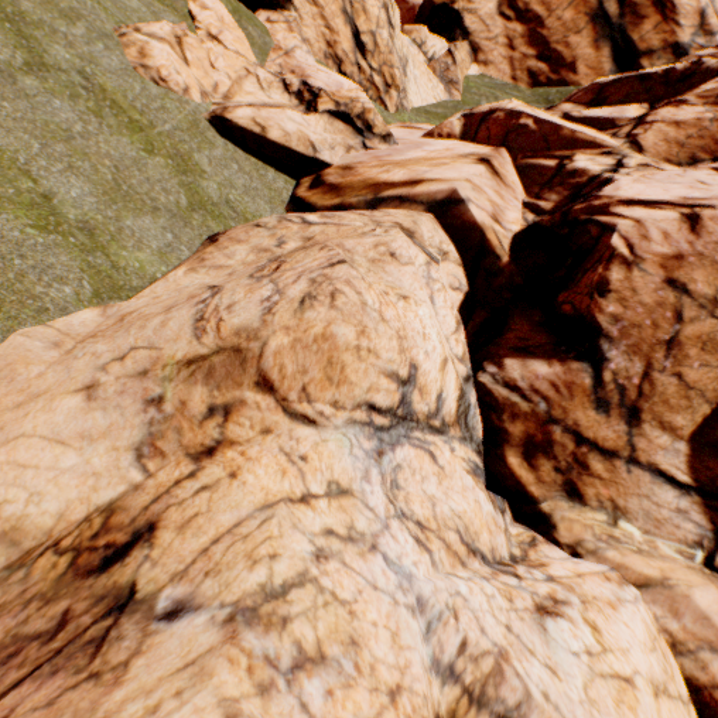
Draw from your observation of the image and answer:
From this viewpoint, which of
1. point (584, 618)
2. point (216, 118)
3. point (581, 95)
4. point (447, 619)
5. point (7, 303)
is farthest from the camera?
point (581, 95)

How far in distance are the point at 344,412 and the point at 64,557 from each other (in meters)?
3.07

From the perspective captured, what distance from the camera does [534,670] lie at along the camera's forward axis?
4.14 metres

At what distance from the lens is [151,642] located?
3.04m

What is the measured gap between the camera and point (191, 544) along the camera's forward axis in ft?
13.4

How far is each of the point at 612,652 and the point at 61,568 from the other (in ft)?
17.6

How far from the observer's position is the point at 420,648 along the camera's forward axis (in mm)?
3759

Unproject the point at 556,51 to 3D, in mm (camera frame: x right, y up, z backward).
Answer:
(12255, 19118, -26412)

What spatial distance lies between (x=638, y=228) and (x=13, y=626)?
9.33m

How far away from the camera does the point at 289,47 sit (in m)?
14.7

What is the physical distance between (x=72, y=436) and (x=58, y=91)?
7079mm

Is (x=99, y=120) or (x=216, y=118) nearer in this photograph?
(x=99, y=120)

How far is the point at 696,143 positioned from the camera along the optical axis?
11.4 meters

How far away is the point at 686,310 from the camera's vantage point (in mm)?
7006

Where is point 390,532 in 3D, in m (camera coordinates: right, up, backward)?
(0.34, -1.79, -4.82)

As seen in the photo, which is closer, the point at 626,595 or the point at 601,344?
the point at 626,595

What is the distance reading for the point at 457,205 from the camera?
32.4ft

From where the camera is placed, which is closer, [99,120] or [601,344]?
[601,344]

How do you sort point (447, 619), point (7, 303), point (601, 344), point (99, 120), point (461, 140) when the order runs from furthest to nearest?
1. point (461, 140)
2. point (99, 120)
3. point (601, 344)
4. point (7, 303)
5. point (447, 619)

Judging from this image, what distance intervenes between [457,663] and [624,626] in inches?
97.8

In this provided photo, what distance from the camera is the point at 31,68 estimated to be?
8.24 metres

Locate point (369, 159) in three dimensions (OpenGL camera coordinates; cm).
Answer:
(30, 550, -1206)

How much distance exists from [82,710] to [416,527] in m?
3.22
